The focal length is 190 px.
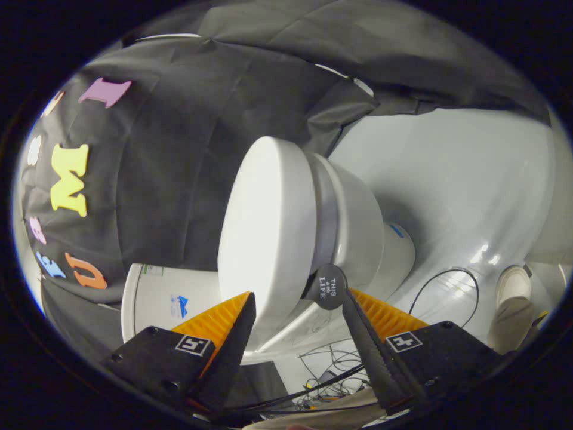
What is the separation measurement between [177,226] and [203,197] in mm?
242

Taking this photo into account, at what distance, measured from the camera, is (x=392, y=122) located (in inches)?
25.98

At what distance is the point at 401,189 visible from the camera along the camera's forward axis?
1.873ft

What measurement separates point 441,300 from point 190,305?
69.7 cm

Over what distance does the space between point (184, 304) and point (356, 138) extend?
1.052 m

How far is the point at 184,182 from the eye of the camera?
839 millimetres

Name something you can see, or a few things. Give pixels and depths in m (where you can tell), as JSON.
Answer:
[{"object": "seat", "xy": [324, 215]}, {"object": "white floor", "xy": [450, 180], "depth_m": 0.412}, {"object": "bowl", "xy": [360, 227]}, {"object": "cistern", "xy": [163, 298], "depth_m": 0.401}, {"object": "toilet lid", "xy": [264, 233]}]

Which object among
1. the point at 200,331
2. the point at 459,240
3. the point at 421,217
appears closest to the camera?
the point at 200,331

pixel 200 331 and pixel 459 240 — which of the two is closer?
pixel 200 331

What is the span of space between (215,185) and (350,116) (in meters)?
0.800

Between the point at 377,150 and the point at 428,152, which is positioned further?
the point at 377,150

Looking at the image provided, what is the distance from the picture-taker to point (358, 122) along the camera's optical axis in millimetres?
866

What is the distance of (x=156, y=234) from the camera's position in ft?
2.876

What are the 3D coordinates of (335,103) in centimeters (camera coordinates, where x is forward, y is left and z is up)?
(78.6, -23.1, 64.4)

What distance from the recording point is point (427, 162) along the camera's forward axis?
49.3cm

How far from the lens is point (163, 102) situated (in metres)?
0.554

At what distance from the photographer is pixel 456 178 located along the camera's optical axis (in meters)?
0.394

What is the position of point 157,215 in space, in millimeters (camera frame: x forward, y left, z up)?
(838, 674, -2)
